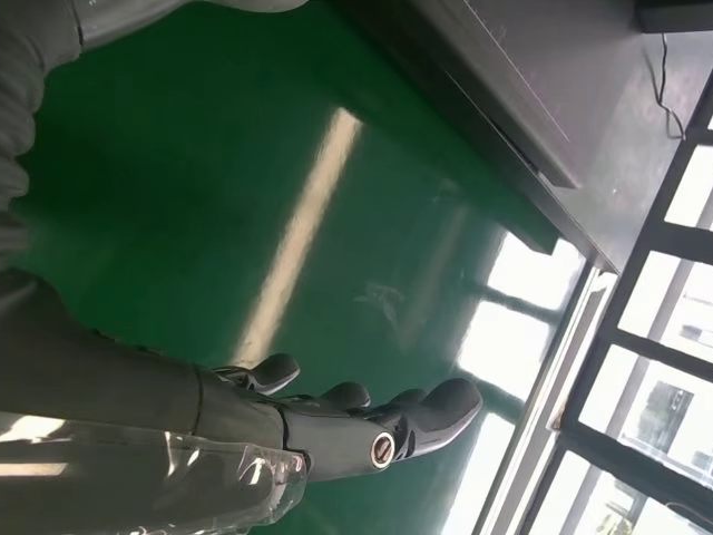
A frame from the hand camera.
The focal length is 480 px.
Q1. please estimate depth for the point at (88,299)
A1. 26.3 cm

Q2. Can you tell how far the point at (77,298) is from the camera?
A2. 25.8 cm

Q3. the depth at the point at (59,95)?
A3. 22.8 cm

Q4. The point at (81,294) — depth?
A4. 26.0 cm

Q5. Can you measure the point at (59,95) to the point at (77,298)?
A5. 10.4 cm

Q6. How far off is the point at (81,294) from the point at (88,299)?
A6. 0.4 cm

